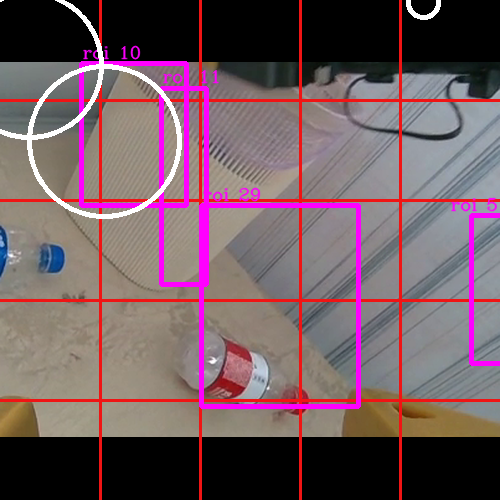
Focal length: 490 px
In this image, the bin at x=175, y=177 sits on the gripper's left.
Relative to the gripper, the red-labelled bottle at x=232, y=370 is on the right.
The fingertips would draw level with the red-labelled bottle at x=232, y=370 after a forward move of 31 centimetres.
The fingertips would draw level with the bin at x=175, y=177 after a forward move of 40 centimetres.
